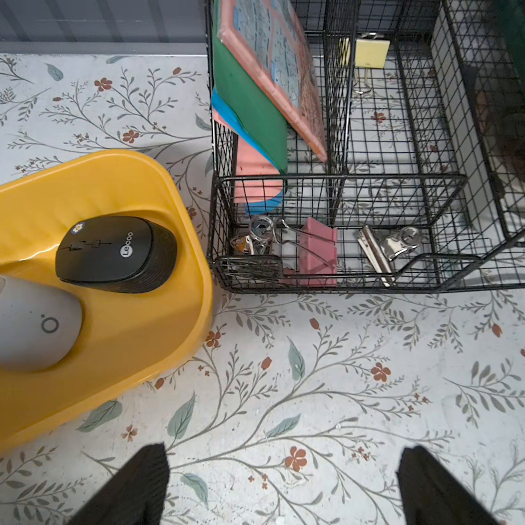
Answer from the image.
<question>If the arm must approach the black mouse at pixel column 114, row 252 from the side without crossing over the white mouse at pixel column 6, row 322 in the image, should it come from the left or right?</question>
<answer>right</answer>
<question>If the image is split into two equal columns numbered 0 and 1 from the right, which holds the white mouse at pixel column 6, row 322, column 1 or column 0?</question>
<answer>column 1</answer>
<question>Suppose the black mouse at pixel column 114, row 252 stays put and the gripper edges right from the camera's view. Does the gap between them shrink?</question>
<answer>no</answer>
